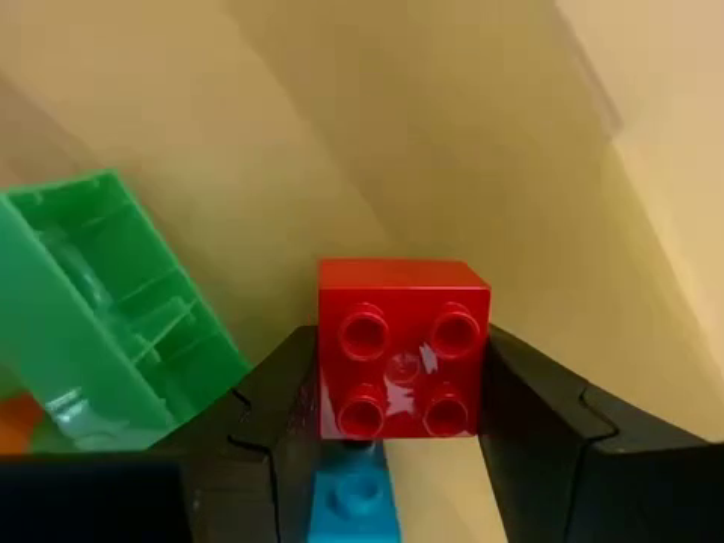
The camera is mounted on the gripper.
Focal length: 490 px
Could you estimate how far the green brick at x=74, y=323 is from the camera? 0.077 m
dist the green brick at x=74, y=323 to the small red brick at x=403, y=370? 0.057 m
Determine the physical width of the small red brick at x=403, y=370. 0.032 m
